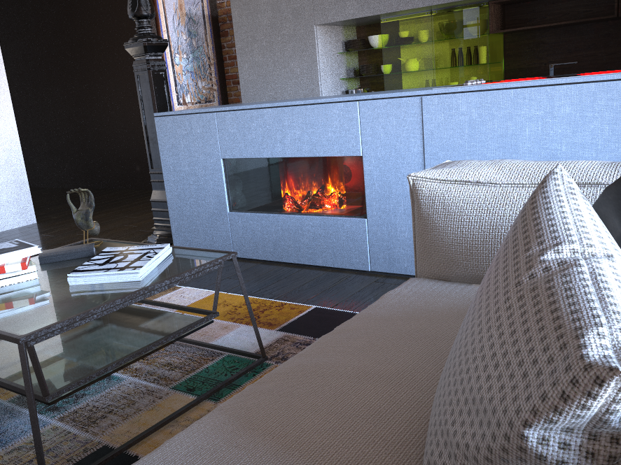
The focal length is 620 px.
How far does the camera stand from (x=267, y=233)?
3310 mm

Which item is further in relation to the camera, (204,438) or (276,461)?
(204,438)

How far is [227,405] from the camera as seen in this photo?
3.59 feet

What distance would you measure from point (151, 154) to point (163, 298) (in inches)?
53.7

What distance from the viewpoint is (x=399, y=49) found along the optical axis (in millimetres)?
5454

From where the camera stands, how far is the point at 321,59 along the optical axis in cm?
559

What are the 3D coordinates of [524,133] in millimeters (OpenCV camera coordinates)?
(831, -385, 2435)

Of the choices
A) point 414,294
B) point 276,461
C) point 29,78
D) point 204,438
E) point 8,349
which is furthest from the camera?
point 29,78

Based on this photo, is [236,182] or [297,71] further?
[297,71]

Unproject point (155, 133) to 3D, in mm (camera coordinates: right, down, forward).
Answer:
(-965, -615, 3870)

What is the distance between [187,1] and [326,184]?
170 inches

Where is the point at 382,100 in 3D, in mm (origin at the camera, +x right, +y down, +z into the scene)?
(316, -581, 2750)

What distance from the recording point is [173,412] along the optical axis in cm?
176

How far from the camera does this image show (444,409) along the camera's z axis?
0.70 meters

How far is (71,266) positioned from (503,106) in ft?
5.62

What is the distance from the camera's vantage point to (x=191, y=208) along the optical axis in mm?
3597

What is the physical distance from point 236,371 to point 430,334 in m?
0.98

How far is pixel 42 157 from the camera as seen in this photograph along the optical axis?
7.64 m

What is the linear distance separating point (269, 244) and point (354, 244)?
536 millimetres

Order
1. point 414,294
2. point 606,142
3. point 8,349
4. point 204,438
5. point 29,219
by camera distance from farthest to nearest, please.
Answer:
point 29,219 > point 606,142 > point 8,349 > point 414,294 > point 204,438

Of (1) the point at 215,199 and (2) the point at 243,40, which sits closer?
(1) the point at 215,199

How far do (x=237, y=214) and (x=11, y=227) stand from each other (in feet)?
8.84

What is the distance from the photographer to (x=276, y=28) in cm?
572
